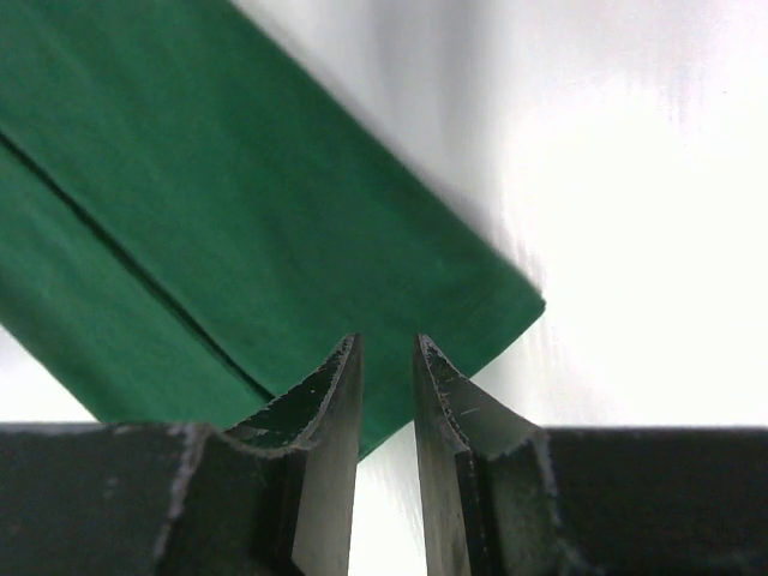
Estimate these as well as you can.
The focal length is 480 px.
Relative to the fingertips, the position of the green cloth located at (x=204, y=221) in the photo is higher.
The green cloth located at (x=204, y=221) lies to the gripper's left.
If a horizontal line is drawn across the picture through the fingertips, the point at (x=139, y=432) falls below it.
